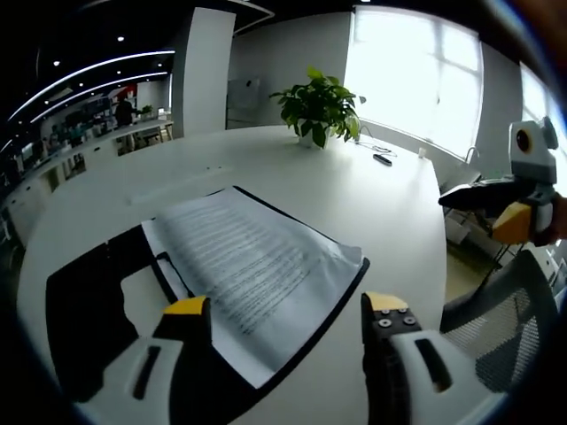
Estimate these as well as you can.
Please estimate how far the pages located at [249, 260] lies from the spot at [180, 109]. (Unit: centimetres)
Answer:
about 281.1 centimeters
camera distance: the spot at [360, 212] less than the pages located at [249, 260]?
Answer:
no
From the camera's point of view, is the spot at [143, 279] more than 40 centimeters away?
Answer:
no
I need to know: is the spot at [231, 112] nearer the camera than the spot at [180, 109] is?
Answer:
no
